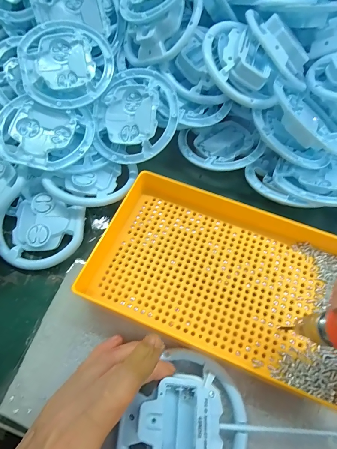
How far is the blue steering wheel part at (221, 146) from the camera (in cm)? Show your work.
Opposite edges: (182, 155), (260, 138)
Physical size ≈ 9.7 cm
Size in pixels = √((260 - 182)² + (155 - 138)²) = 80 px
Focal length ≈ 280 px
Distance from the camera = focal length · physical size / size in pixels = 280 · 9.7 / 80 = 34.0 cm
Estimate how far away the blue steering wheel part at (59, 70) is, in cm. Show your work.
Opposite edges: (19, 64), (114, 64)
Physical size ≈ 11.0 cm
Size in pixels = 114 - 19 = 95 px
Distance from the camera = focal length · physical size / size in pixels = 280 · 11.0 / 95 = 32.4 cm
